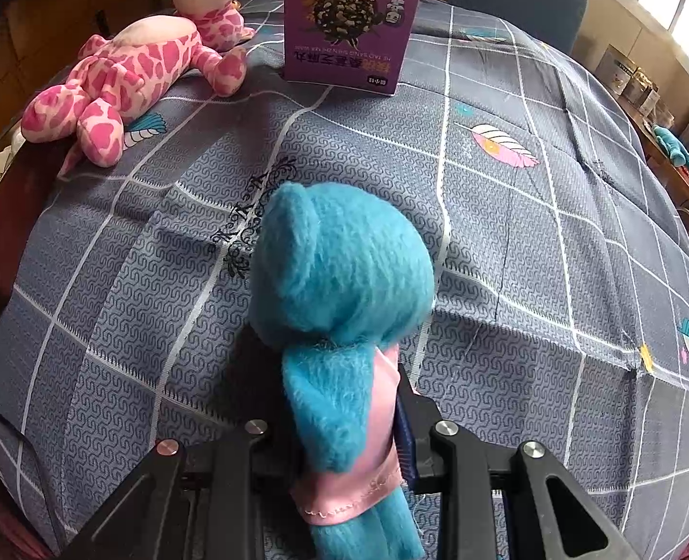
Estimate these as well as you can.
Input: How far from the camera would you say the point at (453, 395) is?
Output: approx. 122 millimeters
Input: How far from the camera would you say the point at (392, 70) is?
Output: approx. 205 millimeters
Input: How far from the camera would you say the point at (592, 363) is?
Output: approx. 130 millimeters
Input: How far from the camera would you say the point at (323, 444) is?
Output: approx. 66 millimeters
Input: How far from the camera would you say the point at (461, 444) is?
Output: approx. 68 millimeters
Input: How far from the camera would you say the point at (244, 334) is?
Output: approx. 124 millimeters
